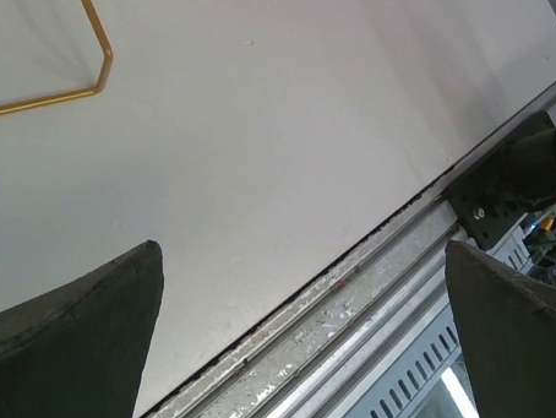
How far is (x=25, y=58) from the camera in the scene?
11.63 inches

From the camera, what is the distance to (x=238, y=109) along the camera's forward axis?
0.353 metres

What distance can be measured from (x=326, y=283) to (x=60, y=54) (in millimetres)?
236

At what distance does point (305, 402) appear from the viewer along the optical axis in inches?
12.95

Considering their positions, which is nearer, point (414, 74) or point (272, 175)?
point (272, 175)

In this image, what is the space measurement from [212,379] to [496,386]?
227mm

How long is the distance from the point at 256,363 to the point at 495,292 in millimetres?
237

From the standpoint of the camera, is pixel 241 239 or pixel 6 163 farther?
pixel 241 239

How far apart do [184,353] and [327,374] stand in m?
0.105

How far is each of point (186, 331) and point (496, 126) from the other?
37.8cm

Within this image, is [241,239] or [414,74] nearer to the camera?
[241,239]

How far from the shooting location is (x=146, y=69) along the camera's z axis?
32.8cm

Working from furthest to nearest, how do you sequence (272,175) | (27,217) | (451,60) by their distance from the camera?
(451,60), (272,175), (27,217)

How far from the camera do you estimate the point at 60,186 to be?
290mm

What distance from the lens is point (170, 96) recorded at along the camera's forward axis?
13.07 inches

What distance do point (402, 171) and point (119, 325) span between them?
1.103 feet

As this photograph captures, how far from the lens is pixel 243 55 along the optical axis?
1.197 feet

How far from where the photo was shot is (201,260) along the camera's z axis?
318 millimetres

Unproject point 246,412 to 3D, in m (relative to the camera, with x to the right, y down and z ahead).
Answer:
(-0.020, 0.130, 0.311)

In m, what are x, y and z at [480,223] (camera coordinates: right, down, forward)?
(0.189, 0.014, 0.431)

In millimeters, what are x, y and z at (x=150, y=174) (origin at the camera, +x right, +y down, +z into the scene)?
(-82, -22, 315)

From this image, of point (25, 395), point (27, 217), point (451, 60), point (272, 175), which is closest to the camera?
point (25, 395)

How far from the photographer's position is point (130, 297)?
125mm
